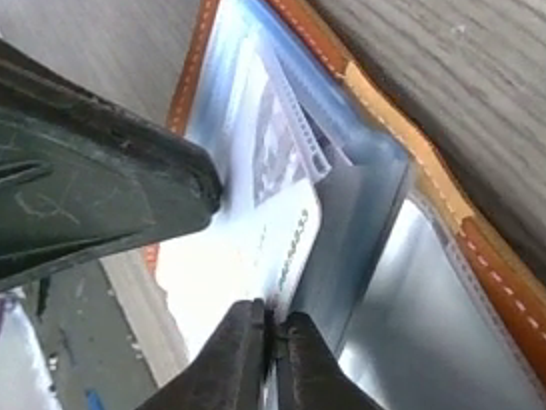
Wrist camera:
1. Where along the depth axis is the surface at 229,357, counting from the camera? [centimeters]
About 11.3cm
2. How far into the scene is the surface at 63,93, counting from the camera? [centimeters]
About 17.3cm
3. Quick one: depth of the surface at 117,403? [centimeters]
About 30.3cm
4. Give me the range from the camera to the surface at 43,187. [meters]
About 0.171m
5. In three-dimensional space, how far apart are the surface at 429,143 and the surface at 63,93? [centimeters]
About 8.5cm
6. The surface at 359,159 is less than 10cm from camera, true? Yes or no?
No
